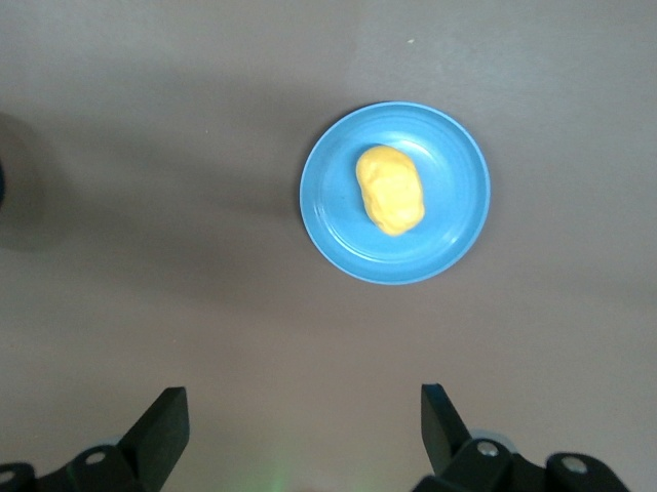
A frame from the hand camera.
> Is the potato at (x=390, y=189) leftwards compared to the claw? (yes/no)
no
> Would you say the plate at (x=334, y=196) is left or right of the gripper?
right
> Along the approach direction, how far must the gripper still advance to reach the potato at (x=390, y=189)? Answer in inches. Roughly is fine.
approx. 9 in
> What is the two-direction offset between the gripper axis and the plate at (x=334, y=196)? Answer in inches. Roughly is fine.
right 1 in; up 3 in
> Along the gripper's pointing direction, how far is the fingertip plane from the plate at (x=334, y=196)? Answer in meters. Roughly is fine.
approx. 0.29 m
